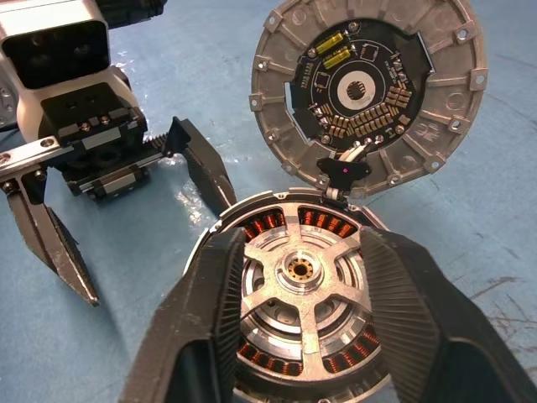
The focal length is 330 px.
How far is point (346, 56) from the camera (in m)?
0.13
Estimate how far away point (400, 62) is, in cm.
12.2
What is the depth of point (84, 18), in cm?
14.0
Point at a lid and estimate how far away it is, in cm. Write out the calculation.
Position in the image: (367, 87)
Endpoints: (249, 99), (481, 99)
Apparent size = 481 - 249 = 232 px
Real size ≈ 8.7 cm
Distance from the camera = focal length · real size / apparent size = 330 · 8.7 / 232 = 12.4 cm
